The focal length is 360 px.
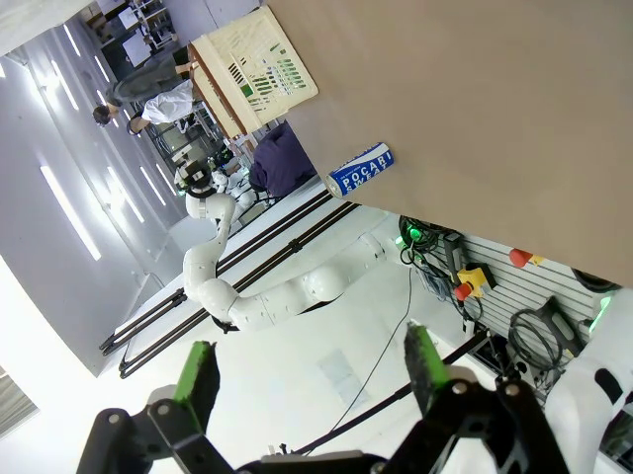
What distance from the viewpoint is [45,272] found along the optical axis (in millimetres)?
2108

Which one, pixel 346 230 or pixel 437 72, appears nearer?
pixel 437 72

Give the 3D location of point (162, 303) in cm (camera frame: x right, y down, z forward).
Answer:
(-78.1, 30.1, 169.0)

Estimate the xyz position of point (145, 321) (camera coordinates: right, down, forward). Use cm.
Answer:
(-87.1, 39.4, 165.8)

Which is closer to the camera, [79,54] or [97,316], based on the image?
[97,316]

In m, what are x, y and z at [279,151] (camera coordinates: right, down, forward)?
(-0.231, -0.603, 2.231)

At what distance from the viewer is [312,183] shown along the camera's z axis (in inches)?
91.67

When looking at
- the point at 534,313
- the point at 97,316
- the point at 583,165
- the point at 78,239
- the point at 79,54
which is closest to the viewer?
the point at 583,165

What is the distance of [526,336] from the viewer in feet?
2.723

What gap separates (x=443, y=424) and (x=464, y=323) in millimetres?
1336

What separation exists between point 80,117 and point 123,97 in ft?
10.278

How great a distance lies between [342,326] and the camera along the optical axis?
147.1 centimetres

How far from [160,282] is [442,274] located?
394.1cm

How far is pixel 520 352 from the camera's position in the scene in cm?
89.8

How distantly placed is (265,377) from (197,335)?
45.0cm

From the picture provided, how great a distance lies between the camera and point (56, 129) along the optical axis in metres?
3.519

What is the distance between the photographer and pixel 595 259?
0.339m

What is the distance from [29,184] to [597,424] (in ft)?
12.115

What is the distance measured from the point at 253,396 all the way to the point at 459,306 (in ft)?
2.990

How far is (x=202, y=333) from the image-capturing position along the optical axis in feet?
5.422

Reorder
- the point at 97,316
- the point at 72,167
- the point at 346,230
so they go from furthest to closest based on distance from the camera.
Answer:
the point at 72,167 → the point at 97,316 → the point at 346,230

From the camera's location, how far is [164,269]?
4690 mm

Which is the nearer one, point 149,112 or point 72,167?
point 149,112
